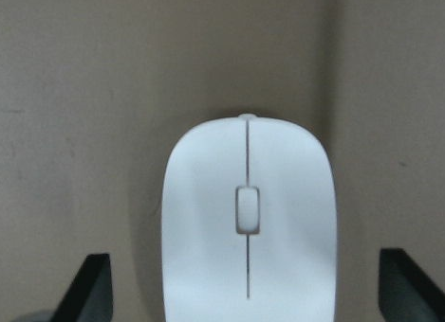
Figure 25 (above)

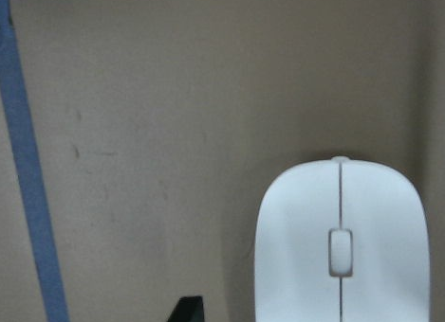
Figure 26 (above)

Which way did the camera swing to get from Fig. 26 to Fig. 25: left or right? right
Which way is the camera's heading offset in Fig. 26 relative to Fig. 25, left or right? left
